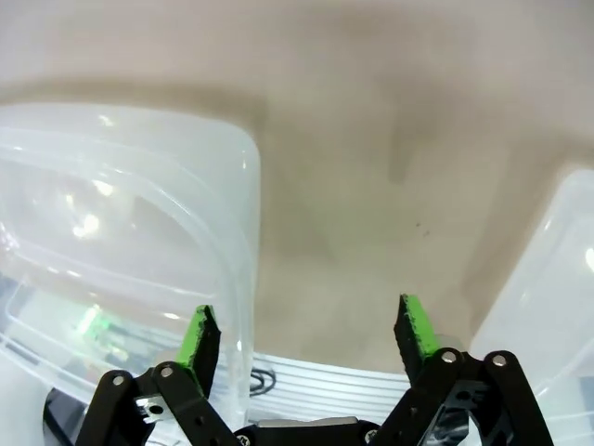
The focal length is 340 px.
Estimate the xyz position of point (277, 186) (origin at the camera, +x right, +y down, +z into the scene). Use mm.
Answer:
(-11, -23, 182)

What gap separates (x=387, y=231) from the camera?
0.613 ft

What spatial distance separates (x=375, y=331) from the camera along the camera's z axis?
0.775 feet

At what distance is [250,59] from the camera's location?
0.146m

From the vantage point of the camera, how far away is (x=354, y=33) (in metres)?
0.132

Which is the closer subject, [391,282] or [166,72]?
[166,72]

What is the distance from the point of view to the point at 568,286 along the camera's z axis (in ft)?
0.611

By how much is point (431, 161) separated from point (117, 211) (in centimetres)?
20.0

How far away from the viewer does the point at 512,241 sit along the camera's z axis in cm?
17.6

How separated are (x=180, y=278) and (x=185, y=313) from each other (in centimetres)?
3.9

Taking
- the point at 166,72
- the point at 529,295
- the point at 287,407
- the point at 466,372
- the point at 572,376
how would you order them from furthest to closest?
the point at 287,407 → the point at 572,376 → the point at 529,295 → the point at 166,72 → the point at 466,372

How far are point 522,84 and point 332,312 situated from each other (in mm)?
186

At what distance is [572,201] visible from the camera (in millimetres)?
153

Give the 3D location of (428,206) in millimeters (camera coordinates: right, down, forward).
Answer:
(71, -12, 174)

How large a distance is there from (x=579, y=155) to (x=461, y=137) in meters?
0.077

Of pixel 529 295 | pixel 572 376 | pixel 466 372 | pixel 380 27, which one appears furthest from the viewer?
pixel 572 376

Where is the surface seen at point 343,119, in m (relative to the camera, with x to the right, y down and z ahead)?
(0.022, -0.053, 0.156)

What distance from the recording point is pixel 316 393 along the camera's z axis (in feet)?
1.858

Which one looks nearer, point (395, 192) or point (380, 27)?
point (380, 27)

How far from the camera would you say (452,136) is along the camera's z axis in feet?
0.493

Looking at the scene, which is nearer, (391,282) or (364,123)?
(364,123)

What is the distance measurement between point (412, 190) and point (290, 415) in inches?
24.91

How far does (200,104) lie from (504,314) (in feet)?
0.793
